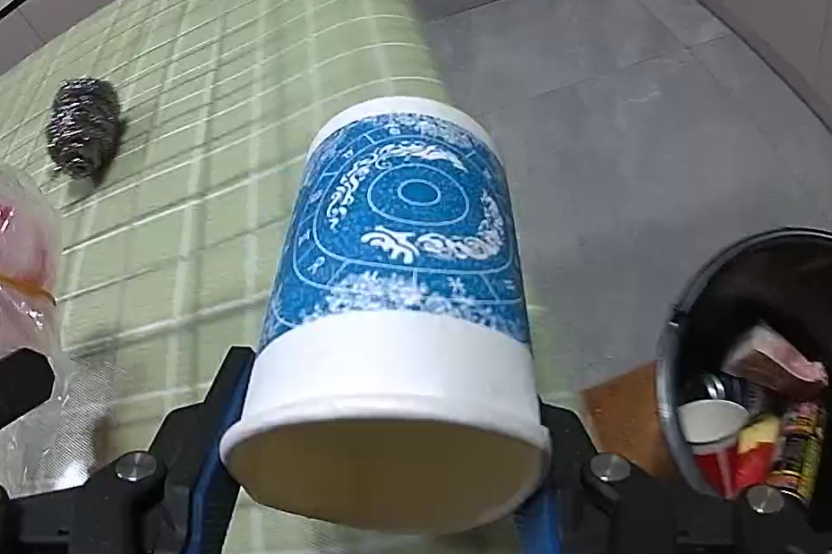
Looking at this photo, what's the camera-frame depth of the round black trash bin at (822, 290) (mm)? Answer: 341 mm
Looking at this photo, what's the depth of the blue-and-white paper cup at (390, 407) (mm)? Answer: 70 mm
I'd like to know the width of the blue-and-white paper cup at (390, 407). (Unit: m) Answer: 0.047 m
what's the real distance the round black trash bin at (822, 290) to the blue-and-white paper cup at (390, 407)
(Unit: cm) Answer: 46.6 cm
